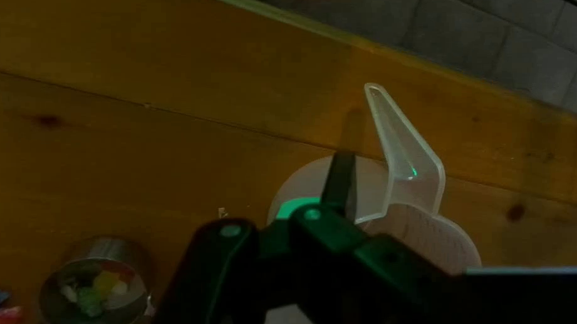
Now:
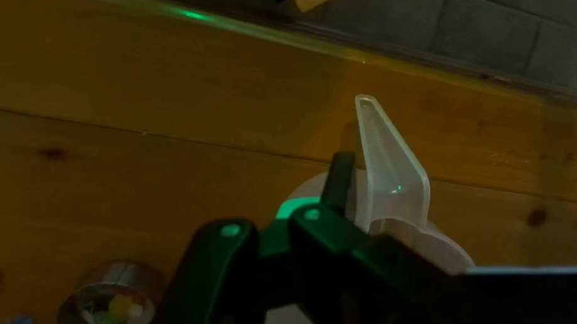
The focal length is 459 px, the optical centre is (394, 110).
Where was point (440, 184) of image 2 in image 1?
hidden
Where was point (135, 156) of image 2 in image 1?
[134, 129]
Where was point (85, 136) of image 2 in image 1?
[84, 104]
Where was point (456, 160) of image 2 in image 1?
[449, 153]
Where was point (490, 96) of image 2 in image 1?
[486, 94]
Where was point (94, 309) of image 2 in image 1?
[78, 285]
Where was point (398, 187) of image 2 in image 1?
[414, 174]
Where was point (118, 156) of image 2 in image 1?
[117, 128]
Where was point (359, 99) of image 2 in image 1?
[368, 87]
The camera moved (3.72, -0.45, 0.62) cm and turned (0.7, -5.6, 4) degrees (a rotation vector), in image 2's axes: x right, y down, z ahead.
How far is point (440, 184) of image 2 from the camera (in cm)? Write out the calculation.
Same point in image 1: hidden, so can't triangulate
Depth by eye ≈ 38.7 cm
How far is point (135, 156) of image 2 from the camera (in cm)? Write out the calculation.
Same point in image 1: (134, 129)
Lens distortion: small
Without the rotation = (134, 129) rotated by (-0.7, 5.6, -4) degrees = (192, 149)
Shift in x = 192 - 135 = 57 px
Pixels from centre = 192 - 394 = -202 px
Depth = (focal length * move right - pixels from centre * move ahead) / shift = (459 * 3.72 - (-202) * 0.62) / 57 = (1707.48 - (-125.24)) / 57 = 1832.72 / 57 = 32.2 cm
